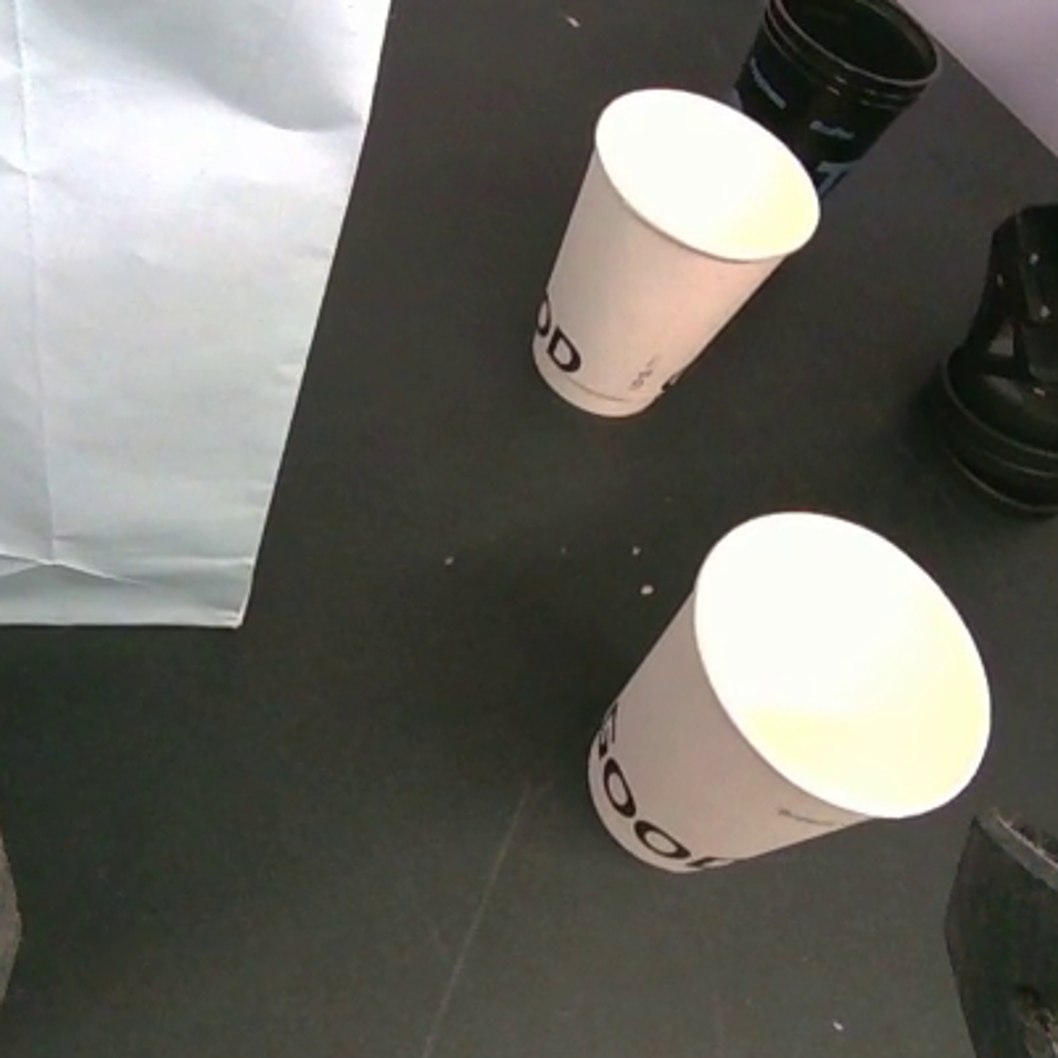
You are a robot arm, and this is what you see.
The cup at pixel (806, 703) is roughly 4.4 inches across.
